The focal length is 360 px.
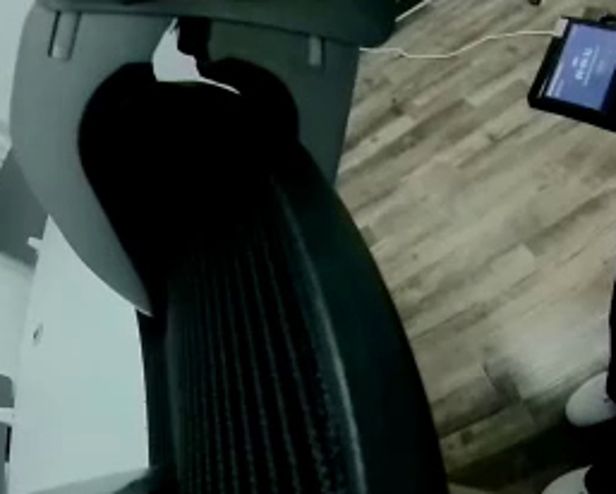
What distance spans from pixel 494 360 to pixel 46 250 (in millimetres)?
1574

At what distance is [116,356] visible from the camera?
2.083ft

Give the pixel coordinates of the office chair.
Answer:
(269, 382)

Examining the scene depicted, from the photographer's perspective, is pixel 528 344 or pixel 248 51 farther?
pixel 528 344

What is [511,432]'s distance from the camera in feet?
3.001

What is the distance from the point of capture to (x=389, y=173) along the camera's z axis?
1569 mm

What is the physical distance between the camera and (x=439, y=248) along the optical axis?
4.259 ft

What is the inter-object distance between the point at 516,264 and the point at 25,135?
1.305 metres

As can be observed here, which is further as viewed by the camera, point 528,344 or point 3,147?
point 3,147

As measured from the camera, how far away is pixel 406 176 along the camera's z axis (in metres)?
1.520

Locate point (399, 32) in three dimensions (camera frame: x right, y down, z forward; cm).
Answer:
(55.2, -126.0, 200.3)

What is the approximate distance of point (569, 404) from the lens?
875mm

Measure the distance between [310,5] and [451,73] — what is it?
74.25 inches

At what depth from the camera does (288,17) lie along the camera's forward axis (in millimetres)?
90

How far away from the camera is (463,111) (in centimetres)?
152.7

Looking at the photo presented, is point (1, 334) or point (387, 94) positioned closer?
point (1, 334)

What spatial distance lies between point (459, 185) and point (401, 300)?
0.502m

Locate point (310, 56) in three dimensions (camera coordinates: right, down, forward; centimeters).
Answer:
(0.2, -5.5, 10.0)
